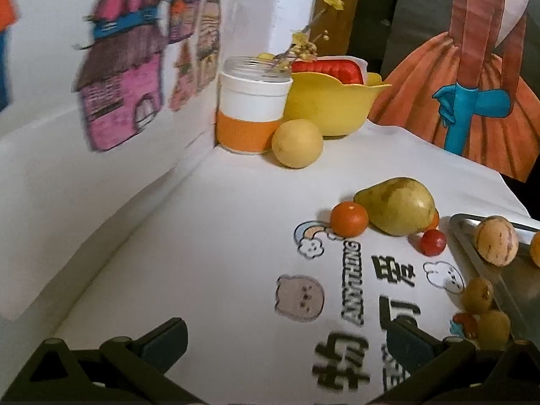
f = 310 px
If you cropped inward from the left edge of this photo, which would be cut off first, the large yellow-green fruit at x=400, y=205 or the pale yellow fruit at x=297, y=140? the pale yellow fruit
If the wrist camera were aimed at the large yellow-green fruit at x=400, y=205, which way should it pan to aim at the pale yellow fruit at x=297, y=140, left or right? left
